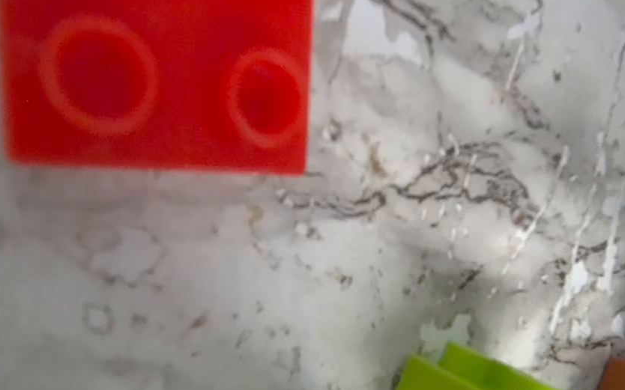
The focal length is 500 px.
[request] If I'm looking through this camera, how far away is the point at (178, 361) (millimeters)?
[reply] 79 mm
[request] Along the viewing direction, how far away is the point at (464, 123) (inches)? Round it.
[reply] 4 in
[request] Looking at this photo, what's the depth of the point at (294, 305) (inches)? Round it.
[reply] 3 in
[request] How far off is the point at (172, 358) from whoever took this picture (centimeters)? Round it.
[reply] 8 cm
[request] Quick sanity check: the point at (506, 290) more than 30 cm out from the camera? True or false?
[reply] False
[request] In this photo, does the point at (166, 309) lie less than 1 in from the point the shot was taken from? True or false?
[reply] False
